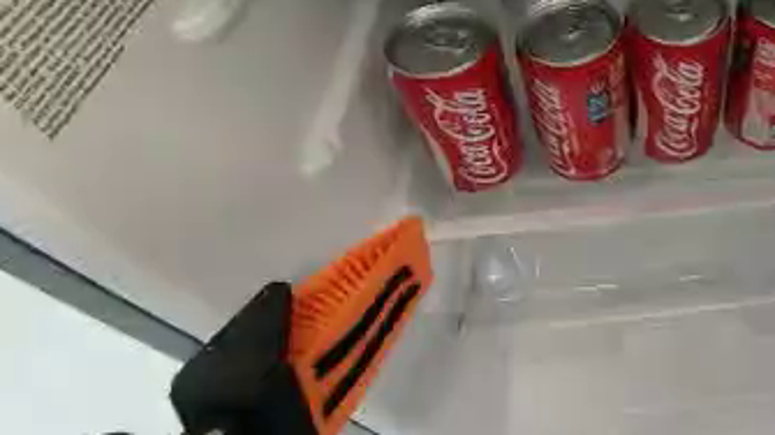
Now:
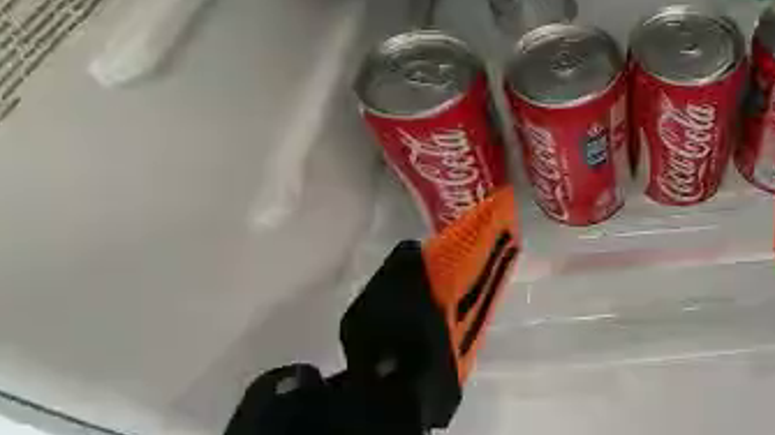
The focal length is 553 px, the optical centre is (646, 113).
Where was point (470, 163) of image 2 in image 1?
[487, 120]
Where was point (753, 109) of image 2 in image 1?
[738, 68]
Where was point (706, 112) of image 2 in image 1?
[696, 70]
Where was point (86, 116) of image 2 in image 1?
[172, 66]
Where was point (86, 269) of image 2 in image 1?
[177, 192]
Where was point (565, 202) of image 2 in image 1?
[571, 157]
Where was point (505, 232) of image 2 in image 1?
moved
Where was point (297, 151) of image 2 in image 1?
[334, 111]
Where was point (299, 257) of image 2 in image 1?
[338, 205]
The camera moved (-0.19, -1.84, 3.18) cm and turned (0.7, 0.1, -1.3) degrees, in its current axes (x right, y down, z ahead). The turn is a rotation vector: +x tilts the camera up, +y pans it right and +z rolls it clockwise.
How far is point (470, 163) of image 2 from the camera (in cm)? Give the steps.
In image 1: (487, 120)
Lens distortion: small
Corrected for the turn = (487, 120) rotated by (-0.7, -0.1, 1.3) degrees = (486, 123)
Shift in y = 123 − 163 = -40 px
Pixels from centre = 123 − 113 = 10 px
Depth = (focal length × move down − pixels from centre × move ahead) / shift = (553 × (-1.84) − 10 × 3.18) / (-40) = (-1017.52 − 31.8) / (-40) = -1049.32 / (-40) = 26.2 cm
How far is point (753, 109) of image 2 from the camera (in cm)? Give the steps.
In image 1: (738, 68)
Lens distortion: small
Corrected for the turn = (738, 68) rotated by (-0.7, -0.1, 1.3) degrees = (738, 77)
Shift in y = 77 − 109 = -32 px
Pixels from centre = 77 − 113 = -36 px
Depth = (focal length × move down − pixels from centre × move ahead) / shift = (553 × (-1.84) − (-36) × 3.18) / (-32) = (-1017.52 − (-114.48)) / (-32) = -903.04 / (-32) = 28.2 cm
